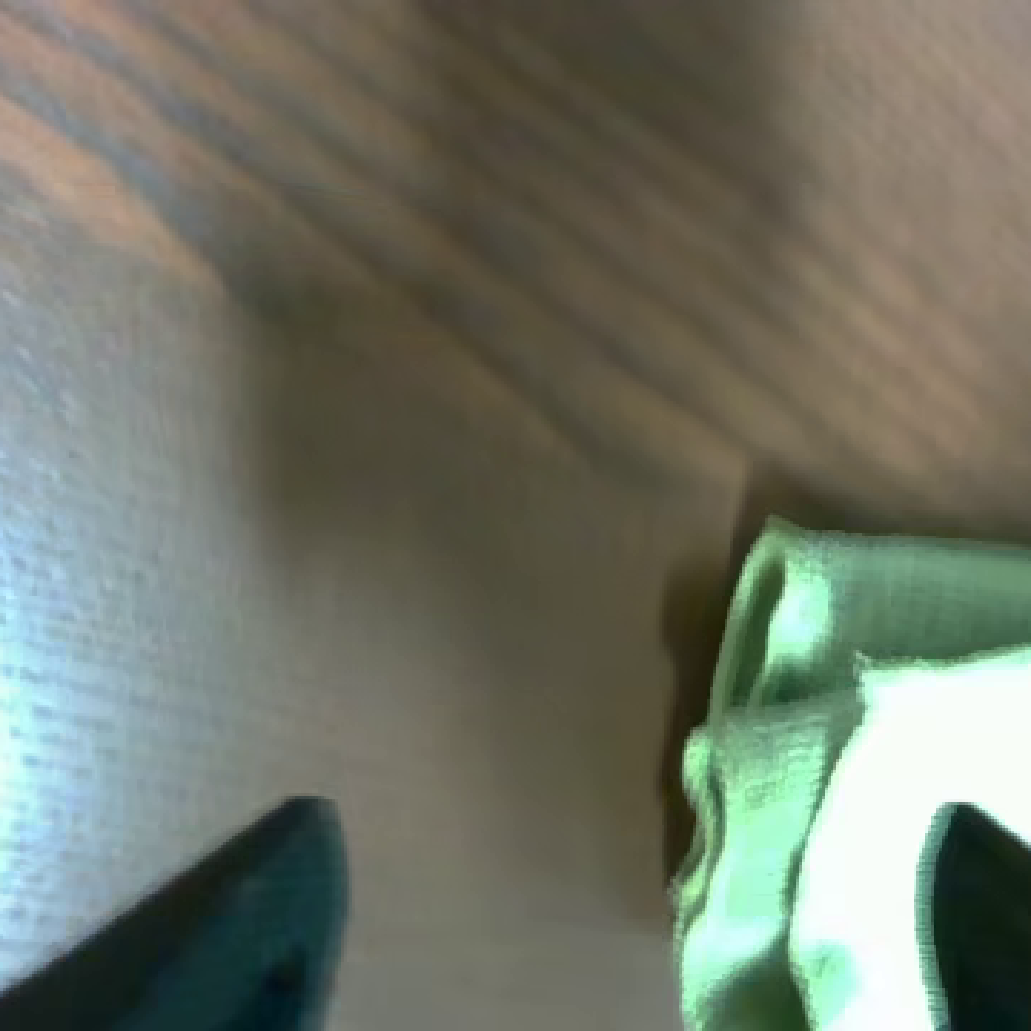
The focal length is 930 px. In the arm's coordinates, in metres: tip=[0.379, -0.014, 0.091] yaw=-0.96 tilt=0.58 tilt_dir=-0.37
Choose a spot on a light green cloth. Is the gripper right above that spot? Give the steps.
Light green cloth: at (949, 674)
Spot straight below the gripper: (369, 617)
Gap right in the picture ≈ 0.100 m
Gap up in the picture ≈ -0.010 m
Picture right, in the arm's axes = (cos(yaw), sin(yaw)) = (cos(-0.96), sin(-0.96)) = (0.574, -0.819)
Picture up, in the arm's axes = (-sin(yaw), cos(yaw)) = (0.819, 0.574)
Move = gap right × picture right + gap up × picture up = 0.100 × (0.574, -0.819) + (-0.010) × (0.819, 0.574) = (0.049, -0.088) m
New position = tip + move = (0.379, -0.014) + (0.049, -0.088) = (0.428, -0.102) m
Distance to move = √(0.049² + (-0.088)²) = 0.101 m
Lined up (within 0.02 m)? 0.101 ≥ 0.02, so no
